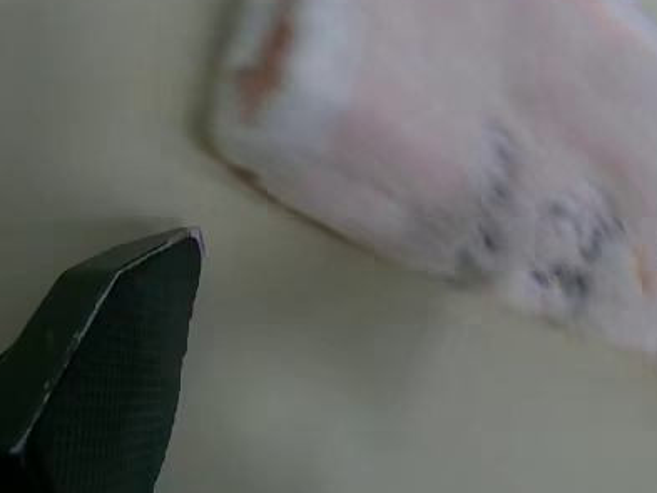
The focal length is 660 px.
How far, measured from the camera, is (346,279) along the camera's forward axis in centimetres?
12.1

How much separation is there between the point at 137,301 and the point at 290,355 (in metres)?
0.039

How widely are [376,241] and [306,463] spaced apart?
0.134 ft

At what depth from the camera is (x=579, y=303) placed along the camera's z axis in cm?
14.0

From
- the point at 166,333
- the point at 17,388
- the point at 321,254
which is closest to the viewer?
the point at 17,388

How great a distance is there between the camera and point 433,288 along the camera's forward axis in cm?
12.9

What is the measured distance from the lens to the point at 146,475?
0.081 meters

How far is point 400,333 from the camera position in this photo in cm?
12.4

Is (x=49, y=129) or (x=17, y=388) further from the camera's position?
(x=49, y=129)

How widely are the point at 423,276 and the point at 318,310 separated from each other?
23mm

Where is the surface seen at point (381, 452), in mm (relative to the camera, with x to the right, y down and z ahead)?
(9, 36, 118)

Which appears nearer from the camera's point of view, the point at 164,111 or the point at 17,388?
the point at 17,388

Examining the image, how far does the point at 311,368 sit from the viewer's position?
115 mm

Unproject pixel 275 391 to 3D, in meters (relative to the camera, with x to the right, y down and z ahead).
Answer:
(-0.009, 0.023, 0.110)

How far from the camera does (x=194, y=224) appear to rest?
109 millimetres

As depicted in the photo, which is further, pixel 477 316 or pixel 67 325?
pixel 477 316

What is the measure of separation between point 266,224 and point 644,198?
0.098 metres

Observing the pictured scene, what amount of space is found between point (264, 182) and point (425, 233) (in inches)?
1.24

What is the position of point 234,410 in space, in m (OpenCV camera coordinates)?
(-0.014, 0.025, 0.105)

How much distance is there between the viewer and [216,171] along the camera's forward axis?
0.113 m

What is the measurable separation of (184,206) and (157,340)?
0.098 feet

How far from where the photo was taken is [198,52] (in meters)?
0.116

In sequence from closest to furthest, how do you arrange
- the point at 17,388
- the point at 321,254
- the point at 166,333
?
the point at 17,388 → the point at 166,333 → the point at 321,254
